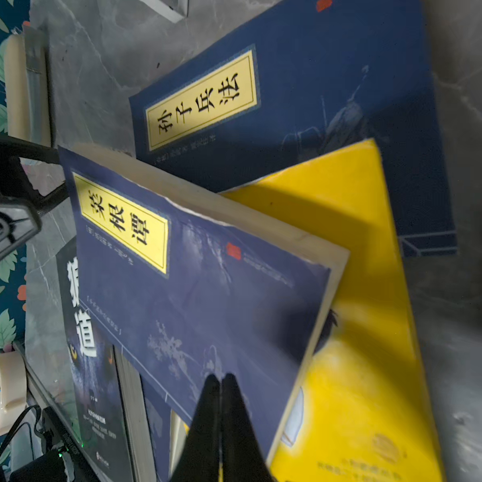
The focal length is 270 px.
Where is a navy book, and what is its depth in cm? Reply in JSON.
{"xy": [314, 79], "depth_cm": 13.3}
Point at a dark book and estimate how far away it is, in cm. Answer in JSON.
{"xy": [100, 422], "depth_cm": 25.7}
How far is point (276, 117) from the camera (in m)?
0.144
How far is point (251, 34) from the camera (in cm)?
15.2
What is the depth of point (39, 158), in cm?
20.4
